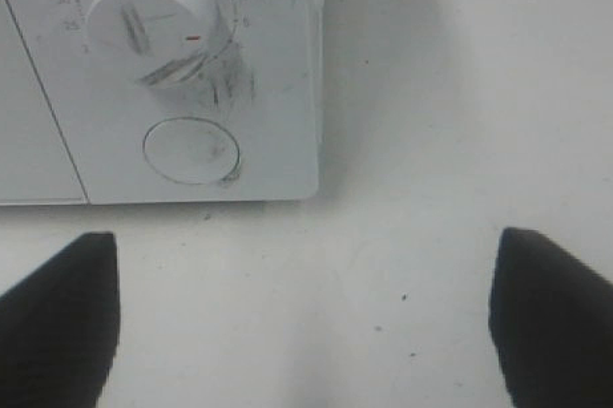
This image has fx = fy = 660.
(1) alignment move for the timer knob located at (x=152, y=17)? No need to be exact.
Solution: 4 cm left and 3 cm up, roughly.
(2) From fingertips to the round door button located at (x=192, y=149), what's the distance? No need to be exact.
Solution: About 13 cm from the round door button located at (x=192, y=149).
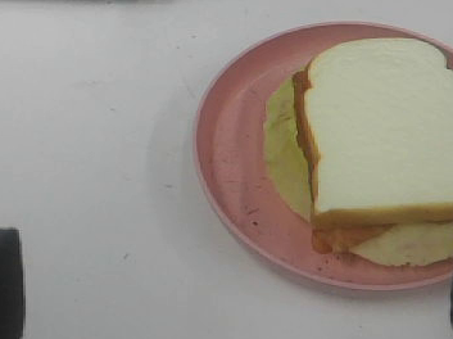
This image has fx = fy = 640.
(3) From fingertips to the round pink plate located at (x=225, y=156), what's the distance? No need to be exact.
Solution: About 31 cm from the round pink plate located at (x=225, y=156).
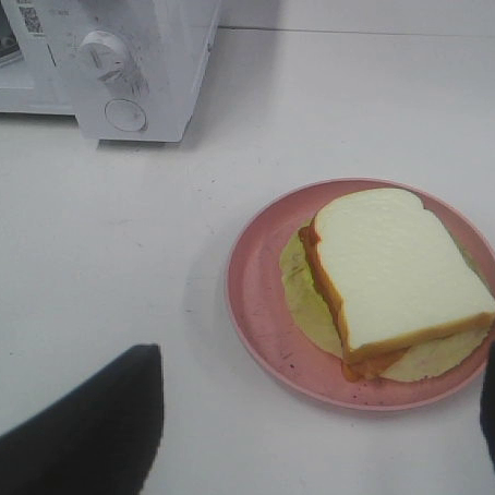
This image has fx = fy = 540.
(4) From fingertips to the sandwich located at (x=400, y=279), what's the distance? No need to be exact.
Solution: About 26 cm from the sandwich located at (x=400, y=279).
